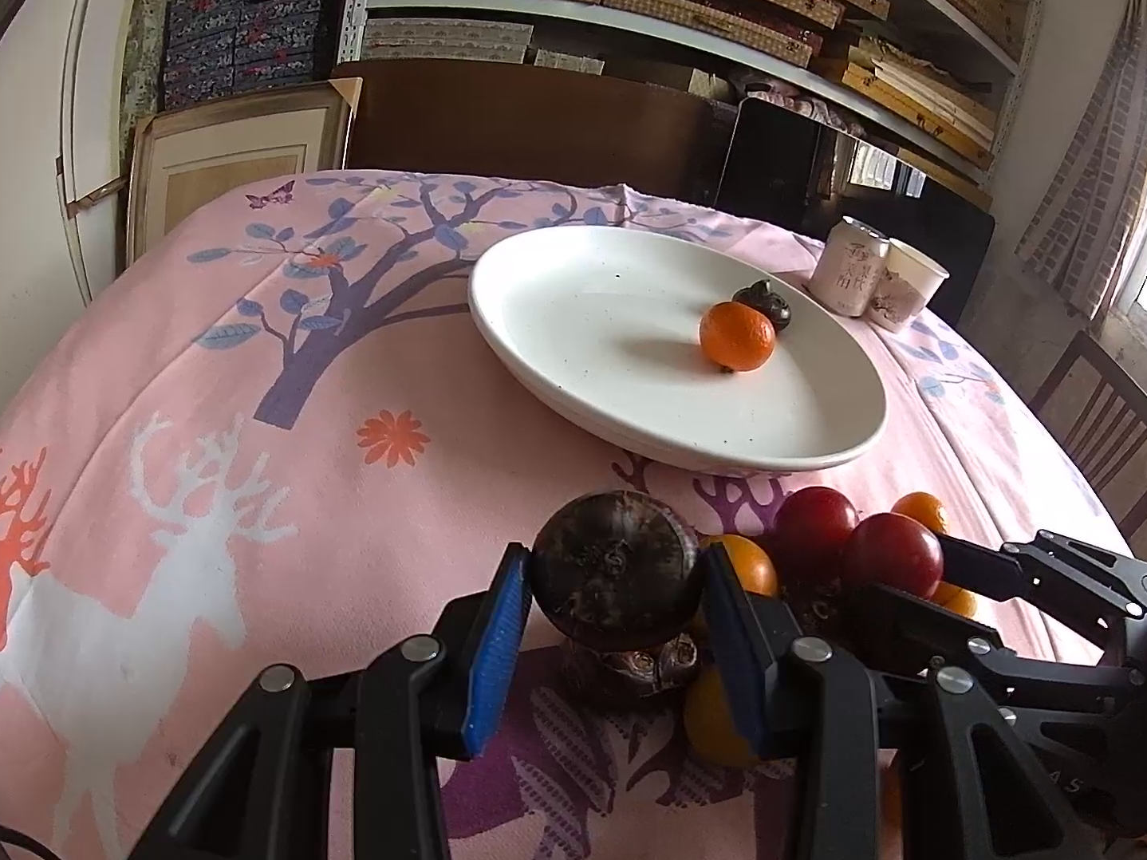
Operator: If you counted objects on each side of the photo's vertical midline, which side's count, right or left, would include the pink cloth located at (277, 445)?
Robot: Left.
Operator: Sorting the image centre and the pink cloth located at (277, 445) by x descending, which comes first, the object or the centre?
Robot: The centre.
